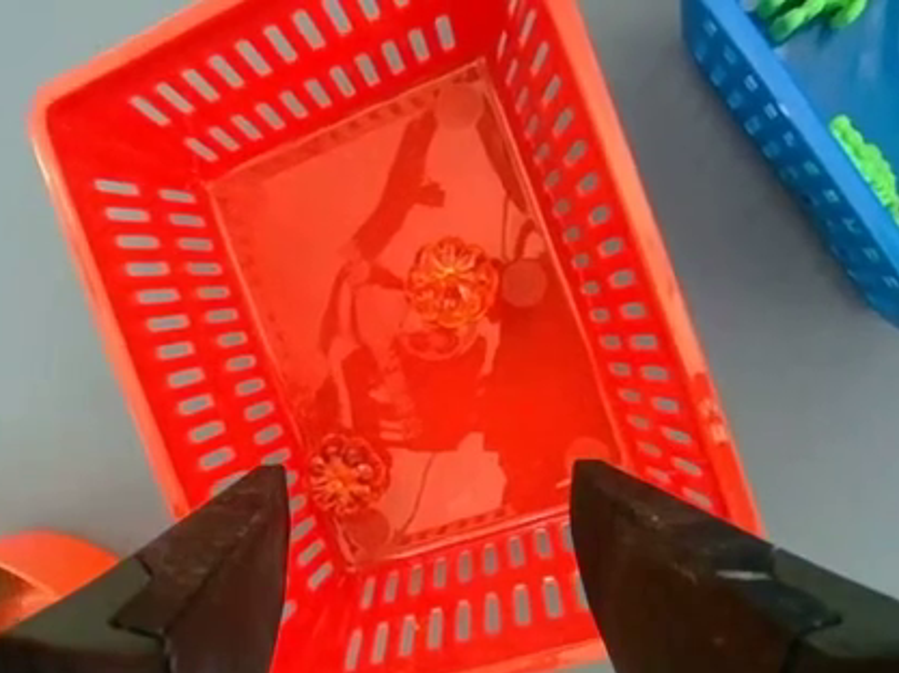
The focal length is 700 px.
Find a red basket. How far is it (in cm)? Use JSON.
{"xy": [343, 173], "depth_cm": 19.5}
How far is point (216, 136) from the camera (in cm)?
18.5
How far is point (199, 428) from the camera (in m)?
0.169
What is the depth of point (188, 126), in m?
0.176
